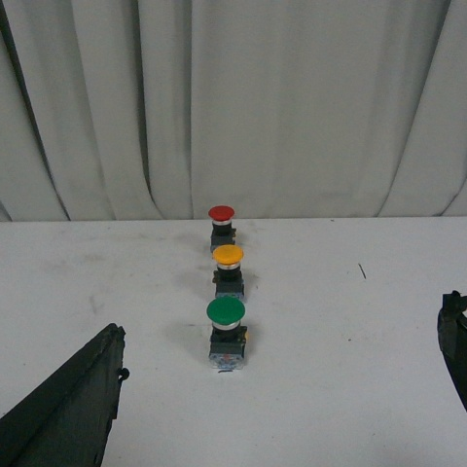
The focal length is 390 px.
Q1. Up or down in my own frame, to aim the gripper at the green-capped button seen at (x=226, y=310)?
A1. down

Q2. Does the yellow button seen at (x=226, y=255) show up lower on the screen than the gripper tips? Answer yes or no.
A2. no

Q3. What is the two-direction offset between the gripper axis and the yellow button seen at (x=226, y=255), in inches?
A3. left: 0.7, down: 7.2

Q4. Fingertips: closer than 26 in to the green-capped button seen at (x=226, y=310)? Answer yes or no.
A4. yes

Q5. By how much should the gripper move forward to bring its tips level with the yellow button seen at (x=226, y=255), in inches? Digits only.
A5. 12.6

